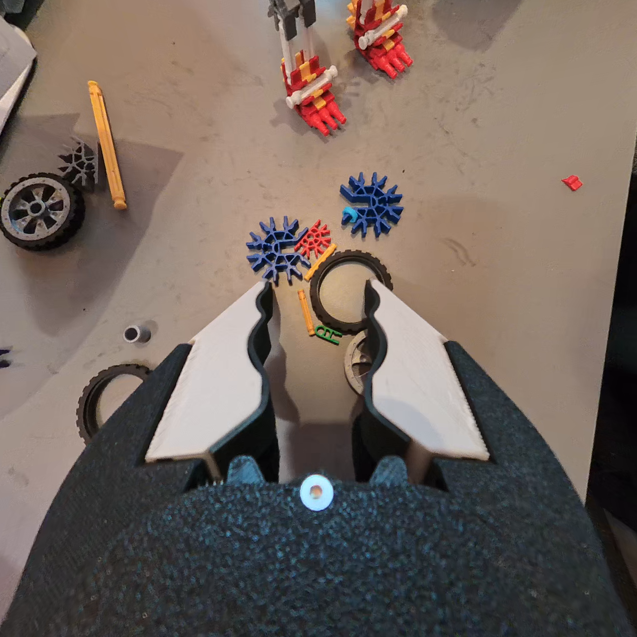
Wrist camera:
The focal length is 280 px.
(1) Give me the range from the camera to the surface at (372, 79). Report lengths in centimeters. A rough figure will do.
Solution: 17 centimeters.
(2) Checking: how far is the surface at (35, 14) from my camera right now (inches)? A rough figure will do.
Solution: It's roughly 7 inches from the lens.
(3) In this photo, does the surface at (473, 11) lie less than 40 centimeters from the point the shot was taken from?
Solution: yes
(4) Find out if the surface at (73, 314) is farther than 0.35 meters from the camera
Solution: no
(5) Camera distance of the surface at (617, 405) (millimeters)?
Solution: Somewhere near 167 millimeters.
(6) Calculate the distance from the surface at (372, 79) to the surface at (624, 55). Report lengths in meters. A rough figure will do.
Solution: Somewhere around 0.16 meters.
